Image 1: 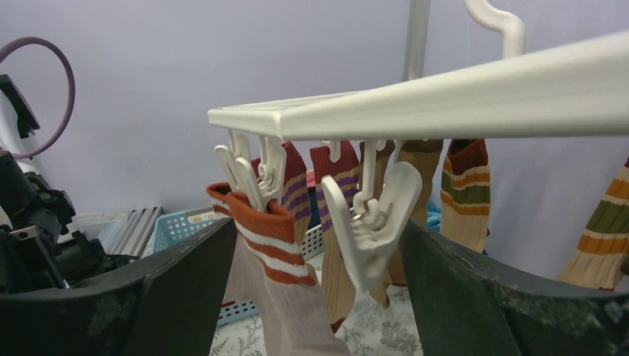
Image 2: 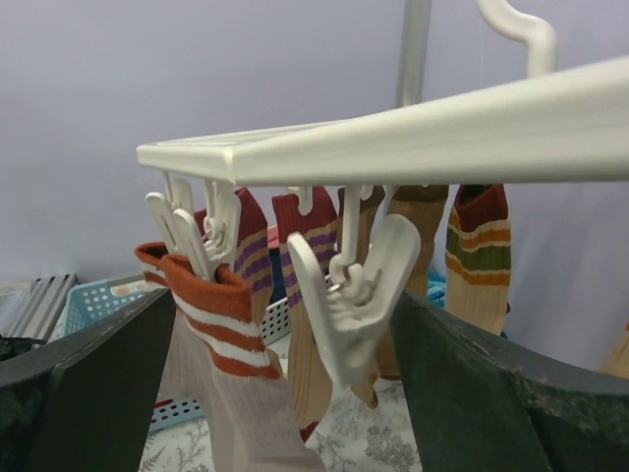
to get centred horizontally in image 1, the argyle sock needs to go left.
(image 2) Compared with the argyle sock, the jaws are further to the left in the image.
